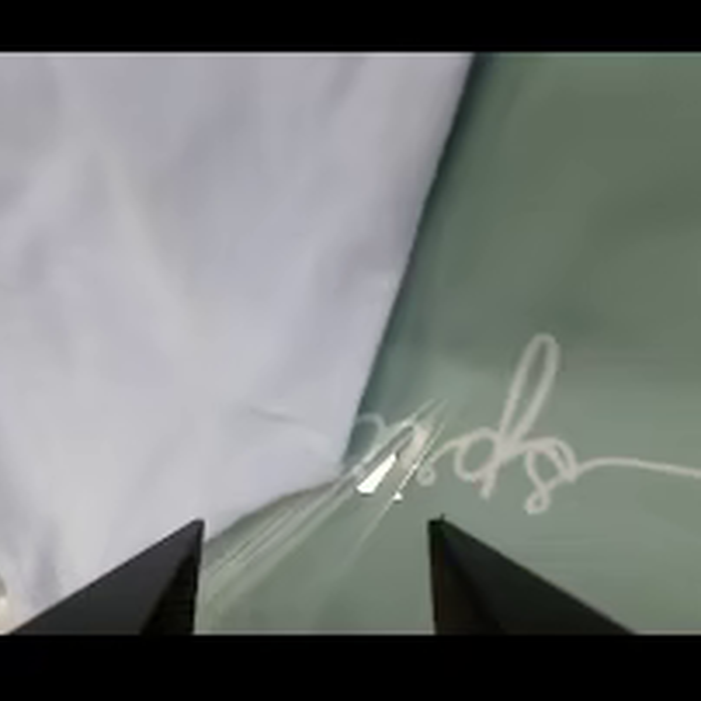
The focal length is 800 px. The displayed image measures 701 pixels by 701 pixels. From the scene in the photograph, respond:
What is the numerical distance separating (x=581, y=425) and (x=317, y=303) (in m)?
0.072

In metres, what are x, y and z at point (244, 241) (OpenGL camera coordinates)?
(-0.028, 0.029, -0.211)

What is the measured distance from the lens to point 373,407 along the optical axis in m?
0.208

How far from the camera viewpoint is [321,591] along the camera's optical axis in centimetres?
24.6

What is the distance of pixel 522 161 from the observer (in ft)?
0.536

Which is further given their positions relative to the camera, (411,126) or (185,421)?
(185,421)

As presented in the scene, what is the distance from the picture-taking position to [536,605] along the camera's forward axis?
0.471ft

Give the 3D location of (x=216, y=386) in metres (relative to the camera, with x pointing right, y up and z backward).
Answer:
(-0.040, -0.011, -0.239)

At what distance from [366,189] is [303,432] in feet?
0.245

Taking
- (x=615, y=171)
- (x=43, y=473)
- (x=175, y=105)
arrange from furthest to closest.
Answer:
(x=43, y=473) → (x=175, y=105) → (x=615, y=171)

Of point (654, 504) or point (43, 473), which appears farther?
point (43, 473)

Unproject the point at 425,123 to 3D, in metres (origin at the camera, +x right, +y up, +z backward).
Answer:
(0.016, 0.048, -0.172)

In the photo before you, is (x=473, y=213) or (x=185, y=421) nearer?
(x=473, y=213)

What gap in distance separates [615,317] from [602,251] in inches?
0.54

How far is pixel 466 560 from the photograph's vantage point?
0.167 metres

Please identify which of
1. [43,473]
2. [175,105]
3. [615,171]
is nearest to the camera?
[615,171]

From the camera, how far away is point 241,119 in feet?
0.644

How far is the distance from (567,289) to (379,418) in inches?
2.44

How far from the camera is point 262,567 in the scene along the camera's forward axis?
0.847ft

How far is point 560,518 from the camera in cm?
18.6

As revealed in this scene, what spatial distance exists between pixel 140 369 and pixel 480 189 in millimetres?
134

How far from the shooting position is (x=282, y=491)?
0.241 meters
